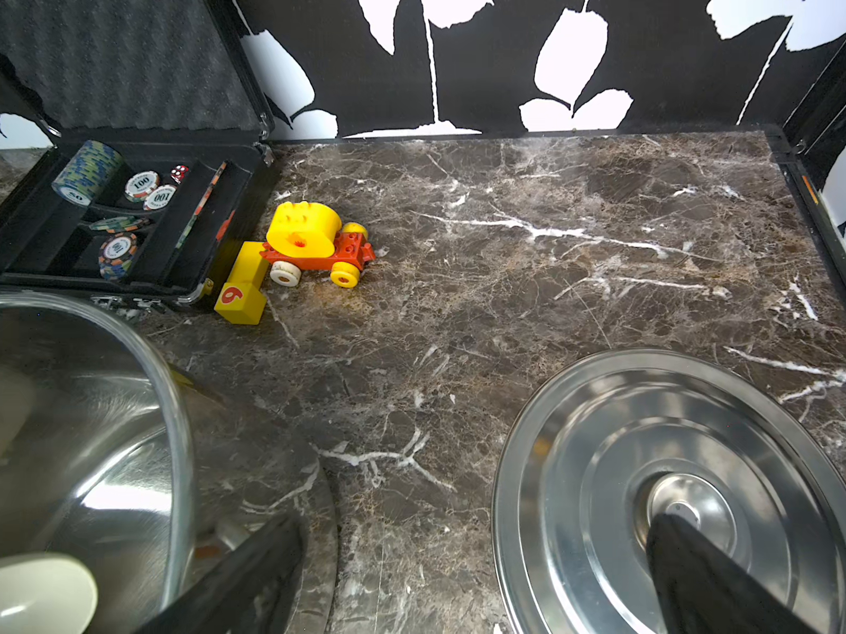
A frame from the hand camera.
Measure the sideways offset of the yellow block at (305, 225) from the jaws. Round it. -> Left 6 in
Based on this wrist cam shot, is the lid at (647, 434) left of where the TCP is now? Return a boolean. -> False
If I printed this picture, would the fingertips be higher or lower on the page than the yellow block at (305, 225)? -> Lower
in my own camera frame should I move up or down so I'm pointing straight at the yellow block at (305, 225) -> Up
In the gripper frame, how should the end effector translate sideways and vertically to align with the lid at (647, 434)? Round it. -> Right 5 in, then down 4 in
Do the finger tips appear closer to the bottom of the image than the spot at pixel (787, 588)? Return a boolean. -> False
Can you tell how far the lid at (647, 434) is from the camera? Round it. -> 11 in
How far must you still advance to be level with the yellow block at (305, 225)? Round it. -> 11 in
